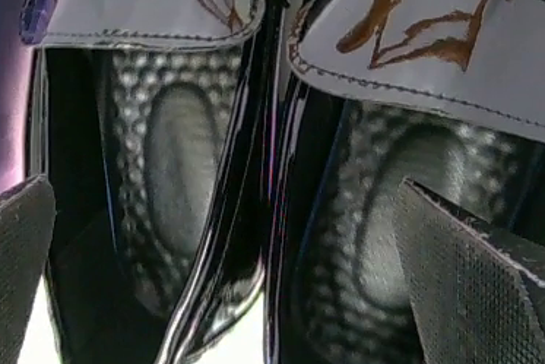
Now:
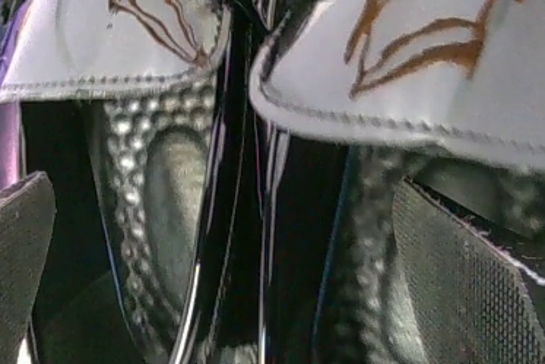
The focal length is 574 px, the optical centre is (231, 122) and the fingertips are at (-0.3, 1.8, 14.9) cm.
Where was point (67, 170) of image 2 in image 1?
[78, 115]
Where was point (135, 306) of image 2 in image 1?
[127, 245]
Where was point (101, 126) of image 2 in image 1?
[109, 76]
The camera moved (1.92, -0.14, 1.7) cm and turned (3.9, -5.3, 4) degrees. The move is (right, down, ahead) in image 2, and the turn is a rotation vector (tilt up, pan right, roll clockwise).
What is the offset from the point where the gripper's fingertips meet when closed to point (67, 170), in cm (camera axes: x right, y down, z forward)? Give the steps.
In image 1: (78, 115)
Lens distortion: small
Without the rotation = (78, 115) rotated by (-3.9, 5.3, -4) degrees = (135, 163)
Parallax in x = 135 - 67 = 68 px
Pixels from centre = 135 - 231 = -96 px
Depth = (focal length * move right - pixels from centre * move ahead) / parallax = (574 * 1.92 - (-96) * 1.7) / 68 = (1102.08 - (-163.2)) / 68 = 1265.28 / 68 = 18.6 cm
Right of the camera = (x - centre x) * depth / focal length = (67 - 231) * 18.6 / 574 = -5.3 cm
Down from the camera = (y - centre y) * depth / focal length = (170 - 122) * 18.6 / 574 = 1.6 cm
Offset = (right, down, depth) - fingertips = (-5.3, 1.6, 18.6) - (-0.3, 1.8, 14.9) = (-5.0, -0.2, 3.7) cm
Between the fingers? no
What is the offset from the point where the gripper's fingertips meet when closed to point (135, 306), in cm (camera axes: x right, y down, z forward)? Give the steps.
In image 1: (127, 245)
Lens distortion: small
Without the rotation = (127, 245) rotated by (-3.9, 5.3, -4) degrees = (190, 290)
Parallax in x = 190 - 135 = 55 px
Pixels from centre = 190 - 231 = -41 px
Depth = (focal length * move right - pixels from centre * move ahead) / parallax = (574 * 1.92 - (-41) * 1.7) / 55 = (1102.08 - (-69.7)) / 55 = 1171.78 / 55 = 21.3 cm
Right of the camera = (x - centre x) * depth / focal length = (135 - 231) * 21.3 / 574 = -3.6 cm
Down from the camera = (y - centre y) * depth / focal length = (306 - 122) * 21.3 / 574 = 6.8 cm
Offset = (right, down, depth) - fingertips = (-3.6, 6.8, 21.3) - (-0.3, 1.8, 14.9) = (-3.3, 5.0, 6.4) cm
Between the fingers? no
